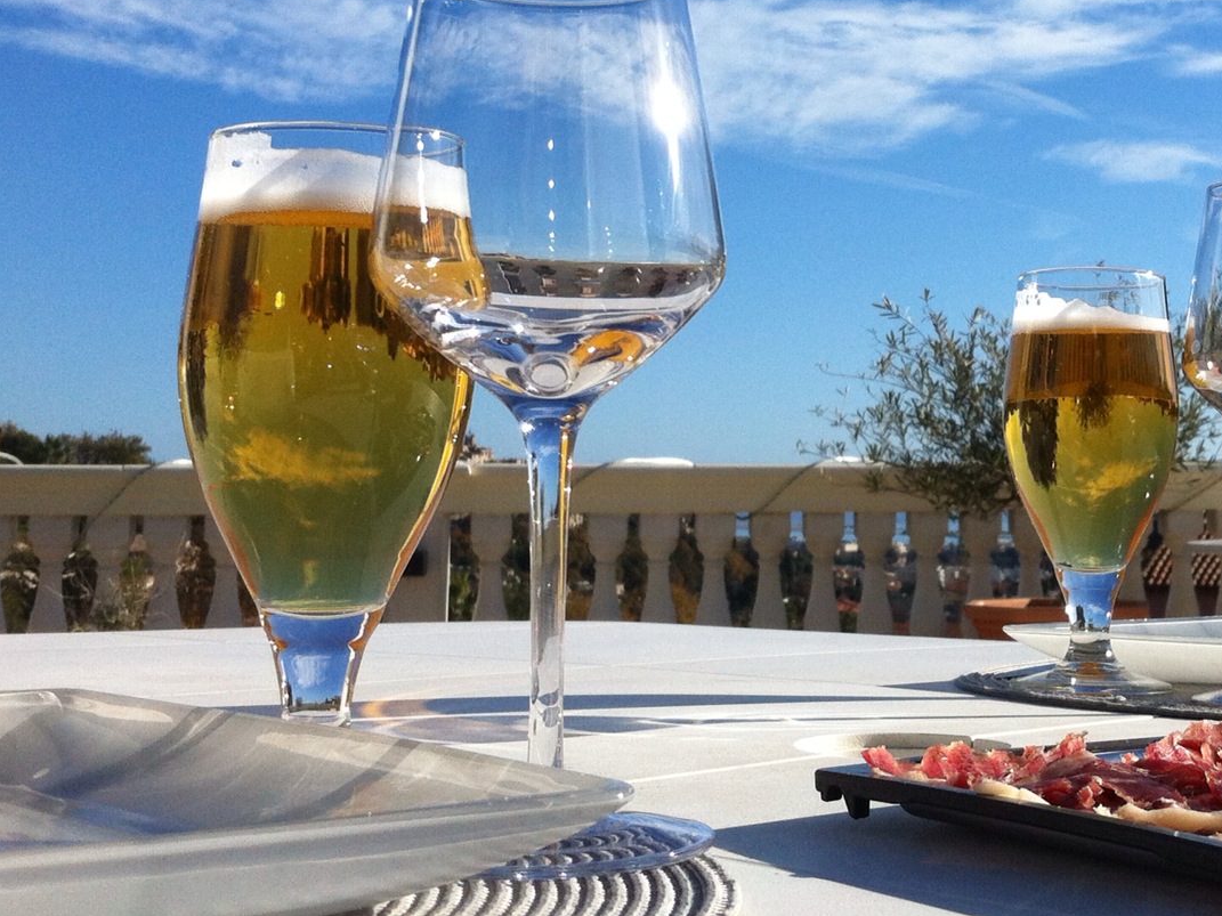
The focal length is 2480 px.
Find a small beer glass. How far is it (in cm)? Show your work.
Position in the image: (310, 390)
Edges: (297, 123), (337, 723)
Span in the image = √((337 − 297)² + (723 − 123)²) = 601 px
True span ≈ 18.9 cm
Distance from the camera = focal length × true span / span in the image = 2480 × 18.9 / 601 = 78.0 cm
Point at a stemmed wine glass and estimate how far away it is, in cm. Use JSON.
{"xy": [547, 202], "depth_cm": 68.0}
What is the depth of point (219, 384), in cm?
77.6
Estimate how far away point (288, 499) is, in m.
0.767
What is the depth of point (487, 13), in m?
0.687
